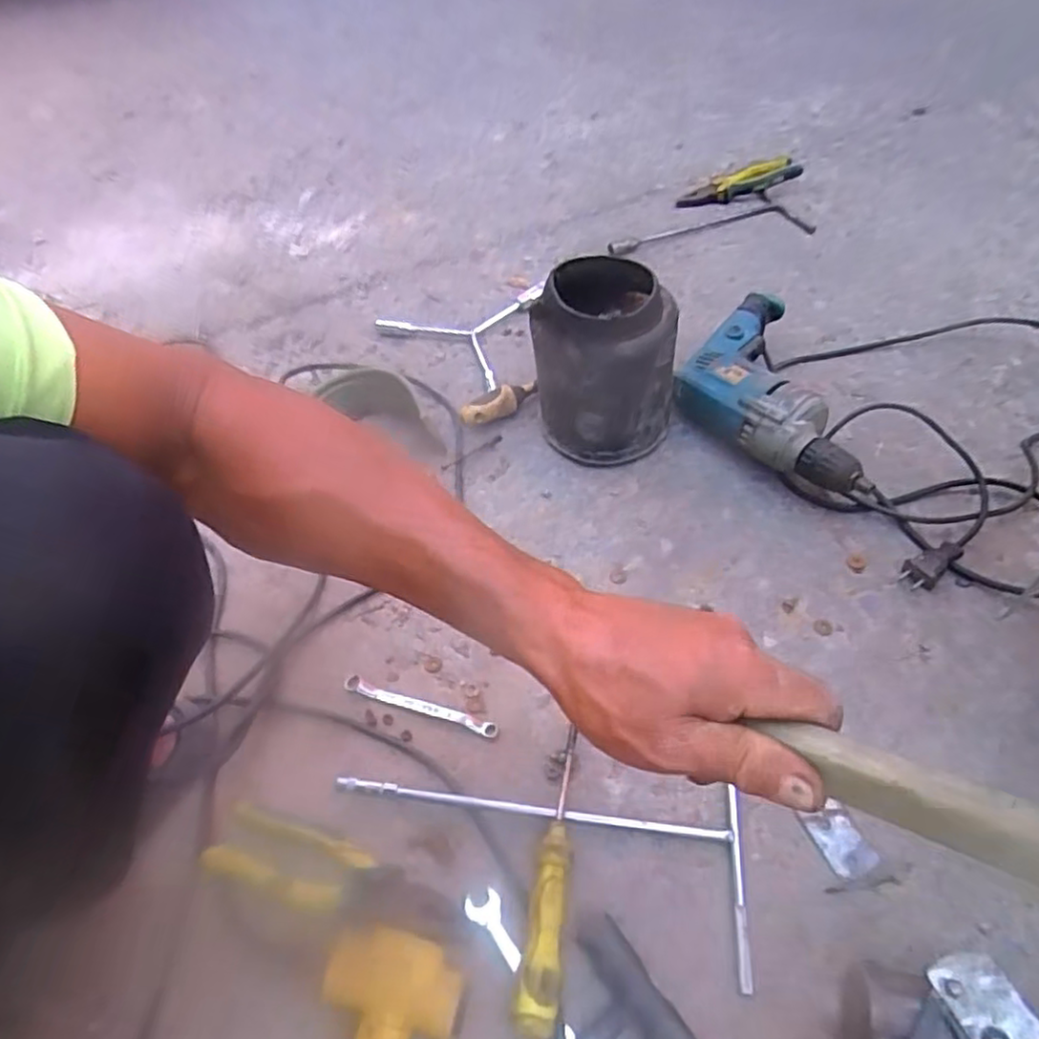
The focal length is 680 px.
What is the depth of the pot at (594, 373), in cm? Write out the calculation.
Edges: (602, 255), (602, 466)
True size across the line of sight: about 21.7 cm
Size in pixels = 466 - 255 = 211 px
Distance = focal length * true size / size in pixels = 680 * 21.7 / 211 = 69.9 cm
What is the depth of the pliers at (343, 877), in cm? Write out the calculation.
Edges: (228, 835), (460, 938)
True size across the line of sight: about 17.2 cm
Size in pixels = sqrt((460 - 228)^2 + (938 - 835)^2) = 254 px
Distance = focal length * true size / size in pixels = 680 * 17.2 / 254 = 46.0 cm
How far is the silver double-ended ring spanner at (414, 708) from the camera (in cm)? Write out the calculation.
Edges: (345, 682), (498, 734)
True size across the line of sight: about 13.4 cm
Size in pixels = sqrt((498 - 345)^2 + (734 - 682)^2) = 162 px
Distance = focal length * true size / size in pixels = 680 * 13.4 / 162 = 56.2 cm
